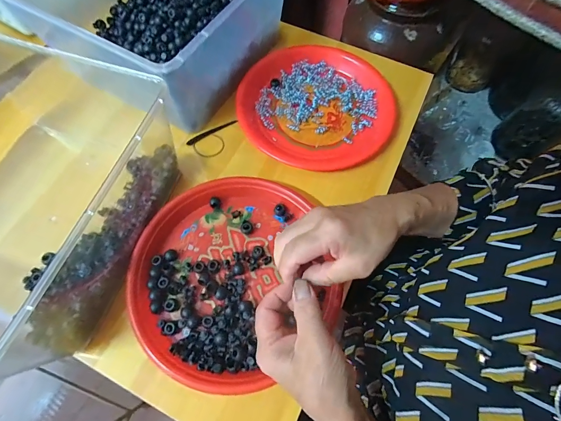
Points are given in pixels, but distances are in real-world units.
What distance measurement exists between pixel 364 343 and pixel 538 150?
0.899m

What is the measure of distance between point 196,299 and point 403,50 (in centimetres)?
95.7

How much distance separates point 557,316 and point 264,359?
0.649ft

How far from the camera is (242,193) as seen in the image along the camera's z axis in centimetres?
40.1

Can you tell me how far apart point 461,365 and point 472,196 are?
0.184m

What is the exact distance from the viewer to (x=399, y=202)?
28.6 centimetres

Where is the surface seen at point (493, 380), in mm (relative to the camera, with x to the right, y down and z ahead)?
(138, 110, 196)

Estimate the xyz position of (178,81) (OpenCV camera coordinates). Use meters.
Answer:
(-0.135, -0.171, 0.405)

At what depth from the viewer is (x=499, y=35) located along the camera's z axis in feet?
3.228

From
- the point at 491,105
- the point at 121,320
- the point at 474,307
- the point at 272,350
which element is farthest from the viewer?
the point at 491,105

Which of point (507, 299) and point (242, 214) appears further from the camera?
point (242, 214)

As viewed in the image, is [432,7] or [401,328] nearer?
[401,328]

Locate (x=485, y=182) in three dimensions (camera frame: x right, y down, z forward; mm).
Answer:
(227, -31, 336)

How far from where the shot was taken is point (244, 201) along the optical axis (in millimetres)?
405

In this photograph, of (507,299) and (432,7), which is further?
(432,7)

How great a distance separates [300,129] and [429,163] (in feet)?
2.150

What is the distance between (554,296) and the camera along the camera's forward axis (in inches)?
7.18

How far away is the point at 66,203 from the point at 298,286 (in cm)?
34.3

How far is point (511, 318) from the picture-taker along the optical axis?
0.199 metres

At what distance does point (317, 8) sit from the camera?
1.011m

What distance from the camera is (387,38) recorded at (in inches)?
35.45

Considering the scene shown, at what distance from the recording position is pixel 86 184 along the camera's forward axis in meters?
0.415

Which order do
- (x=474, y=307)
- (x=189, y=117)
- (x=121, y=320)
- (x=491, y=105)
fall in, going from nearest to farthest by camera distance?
1. (x=474, y=307)
2. (x=121, y=320)
3. (x=189, y=117)
4. (x=491, y=105)
